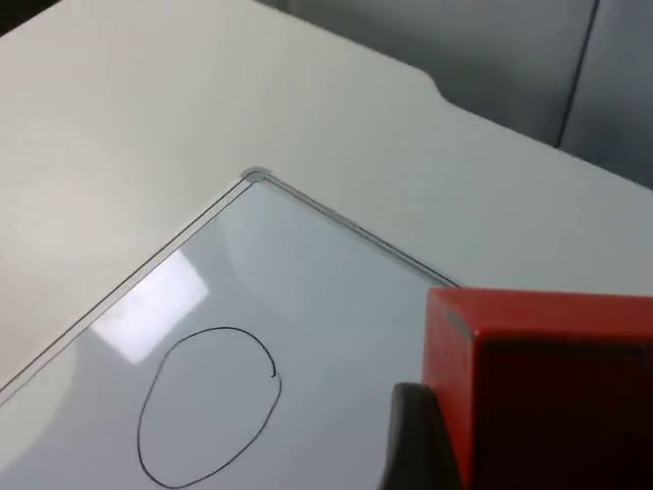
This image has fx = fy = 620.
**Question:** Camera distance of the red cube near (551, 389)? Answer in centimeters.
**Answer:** Maybe 8 cm.

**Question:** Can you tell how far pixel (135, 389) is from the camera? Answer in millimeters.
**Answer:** That's 483 mm.

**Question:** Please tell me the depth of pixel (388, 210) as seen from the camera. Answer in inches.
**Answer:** Maybe 23 in.

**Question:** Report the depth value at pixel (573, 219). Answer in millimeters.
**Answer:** I'd say 563 mm.

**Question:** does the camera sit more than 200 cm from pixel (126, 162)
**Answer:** no

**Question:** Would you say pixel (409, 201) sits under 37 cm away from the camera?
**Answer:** no

